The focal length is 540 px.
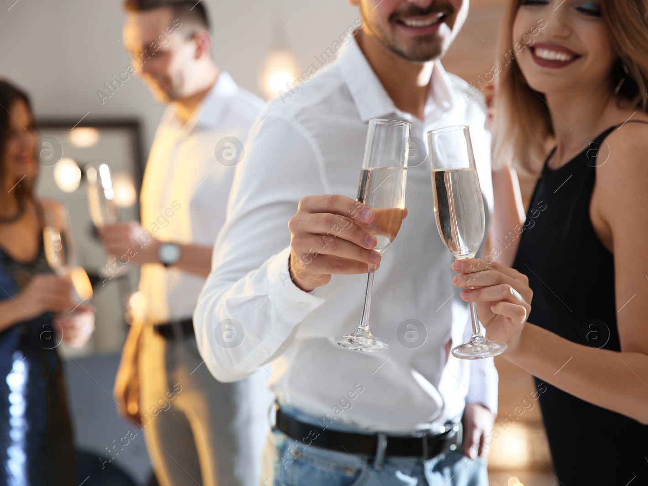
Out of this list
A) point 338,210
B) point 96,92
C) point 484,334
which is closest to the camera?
point 338,210

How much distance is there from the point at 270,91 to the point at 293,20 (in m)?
0.43

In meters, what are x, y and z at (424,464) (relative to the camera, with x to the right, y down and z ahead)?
(0.18, 0.40, 0.98)

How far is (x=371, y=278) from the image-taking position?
764 millimetres

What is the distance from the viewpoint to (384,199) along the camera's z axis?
698mm

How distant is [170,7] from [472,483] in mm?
1863

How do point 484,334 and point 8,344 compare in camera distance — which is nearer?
point 484,334

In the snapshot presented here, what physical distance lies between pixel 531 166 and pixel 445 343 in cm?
58

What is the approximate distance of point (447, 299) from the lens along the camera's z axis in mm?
1029

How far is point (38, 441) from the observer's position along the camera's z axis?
2.02m

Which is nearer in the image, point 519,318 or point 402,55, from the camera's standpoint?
point 519,318

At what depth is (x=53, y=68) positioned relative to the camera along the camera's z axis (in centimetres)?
296

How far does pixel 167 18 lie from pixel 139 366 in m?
1.30

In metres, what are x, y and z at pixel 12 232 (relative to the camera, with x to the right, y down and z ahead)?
(-1.16, -0.04, 2.01)

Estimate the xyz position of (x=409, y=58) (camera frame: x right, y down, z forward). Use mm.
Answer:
(165, -357, 1045)

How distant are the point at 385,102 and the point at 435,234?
27cm

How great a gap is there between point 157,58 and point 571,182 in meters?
1.56

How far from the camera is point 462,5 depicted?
109 centimetres

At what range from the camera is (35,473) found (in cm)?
203

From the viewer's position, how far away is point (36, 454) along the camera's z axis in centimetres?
201

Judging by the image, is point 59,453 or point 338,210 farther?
point 59,453

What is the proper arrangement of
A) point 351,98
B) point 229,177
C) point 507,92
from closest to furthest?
1. point 351,98
2. point 507,92
3. point 229,177

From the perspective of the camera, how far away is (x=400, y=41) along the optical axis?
1041 millimetres
